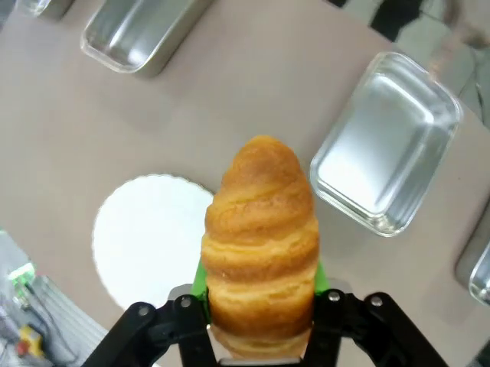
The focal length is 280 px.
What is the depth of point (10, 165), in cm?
38.2
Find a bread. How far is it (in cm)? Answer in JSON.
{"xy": [262, 238], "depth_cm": 10.2}
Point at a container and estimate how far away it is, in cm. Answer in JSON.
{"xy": [383, 146], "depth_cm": 30.7}
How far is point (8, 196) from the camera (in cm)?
39.1
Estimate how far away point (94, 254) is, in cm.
37.5
